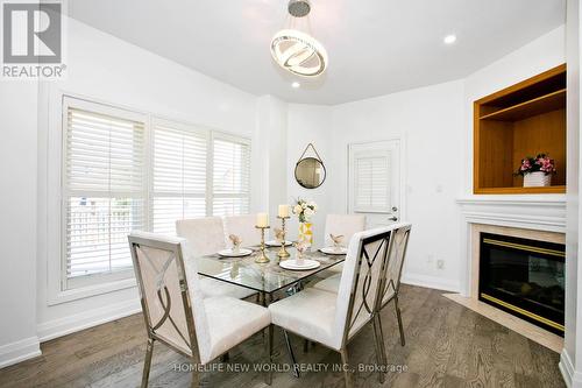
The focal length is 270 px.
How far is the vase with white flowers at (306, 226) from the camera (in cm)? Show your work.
Opposite edges: (305, 199), (300, 243)
Physical span ≈ 34.1 cm
Span in the image = √((305 - 300)² + (243 - 199)²) = 44 px
Depth = focal length · physical span / span in the image = 270 · 34.1 / 44 = 209.2 cm
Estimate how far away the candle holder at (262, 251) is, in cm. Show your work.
Opposite edges: (261, 226), (262, 263)
Physical span ≈ 28.4 cm
Span in the image = √((262 - 261)² + (263 - 226)²) = 37 px
Depth = focal length · physical span / span in the image = 270 · 28.4 / 37 = 207.2 cm
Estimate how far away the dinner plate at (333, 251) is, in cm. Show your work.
Opposite edges: (318, 250), (347, 251)
Physical span ≈ 24.8 cm
Span in the image = √((347 - 318)² + (251 - 250)²) = 29 px
Depth = focal length · physical span / span in the image = 270 · 24.8 / 29 = 230.9 cm
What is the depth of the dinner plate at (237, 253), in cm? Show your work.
Opposite edges: (217, 252), (252, 252)
Physical span ≈ 28.8 cm
Span in the image = 252 - 217 = 35 px
Depth = focal length · physical span / span in the image = 270 · 28.8 / 35 = 222.2 cm
